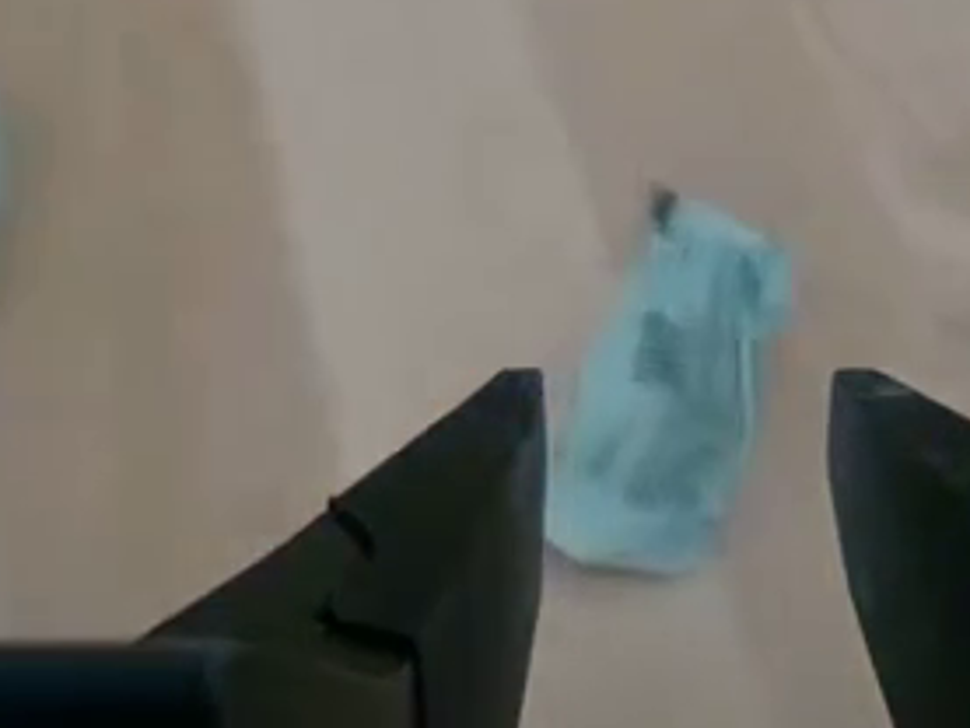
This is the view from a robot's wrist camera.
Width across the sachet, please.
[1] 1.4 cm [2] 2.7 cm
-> [2]
